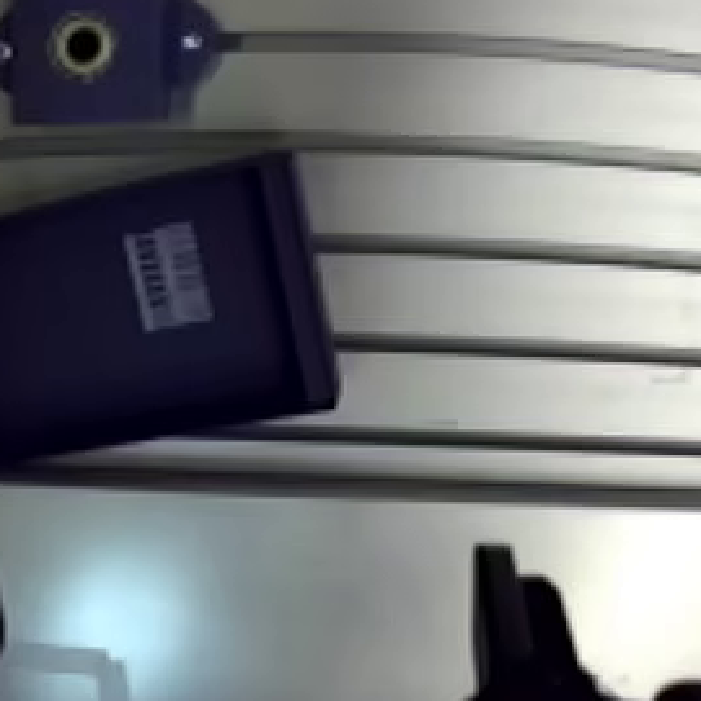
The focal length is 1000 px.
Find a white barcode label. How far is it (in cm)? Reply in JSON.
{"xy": [166, 259], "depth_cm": 47.5}
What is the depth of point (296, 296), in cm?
46.0
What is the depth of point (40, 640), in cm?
55.2
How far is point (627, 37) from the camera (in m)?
0.437
